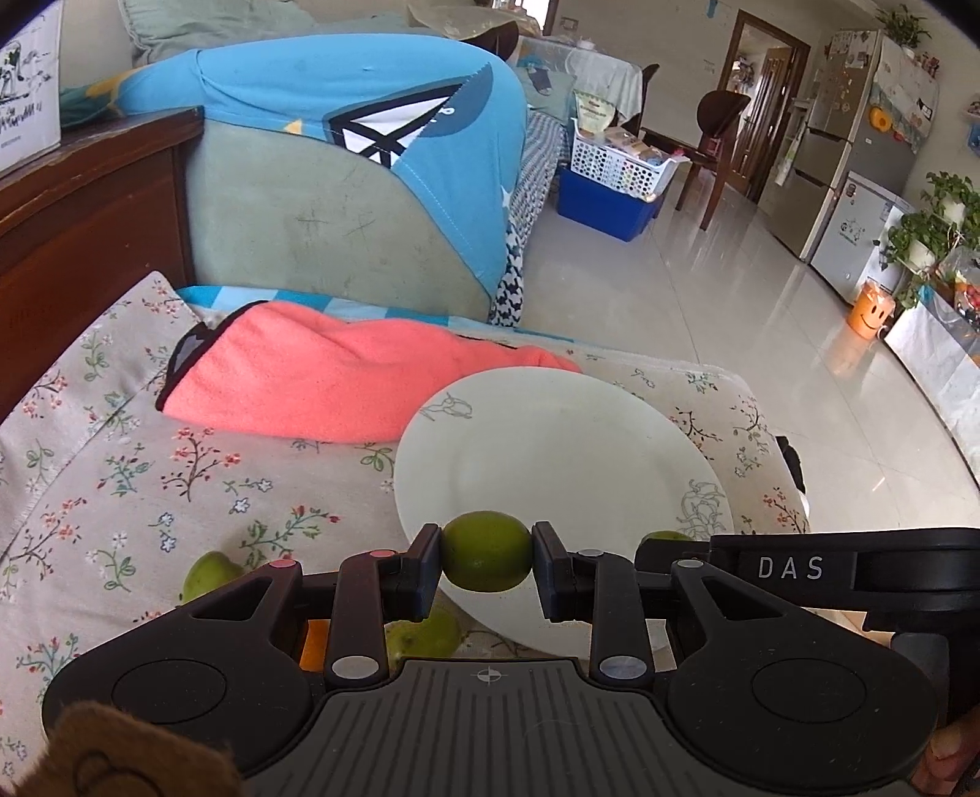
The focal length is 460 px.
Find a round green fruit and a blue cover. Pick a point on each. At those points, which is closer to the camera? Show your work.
Round green fruit: at (488, 552), depth ≈ 13.6 cm
Blue cover: at (331, 89), depth ≈ 27.5 cm
Compare the depths: 13.6 < 27.5
Answer: round green fruit
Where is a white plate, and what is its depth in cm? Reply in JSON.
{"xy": [566, 449], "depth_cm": 29.1}
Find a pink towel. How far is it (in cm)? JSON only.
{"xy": [283, 369], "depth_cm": 27.1}
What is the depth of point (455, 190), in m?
0.329
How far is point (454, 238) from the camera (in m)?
0.356
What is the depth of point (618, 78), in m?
1.753
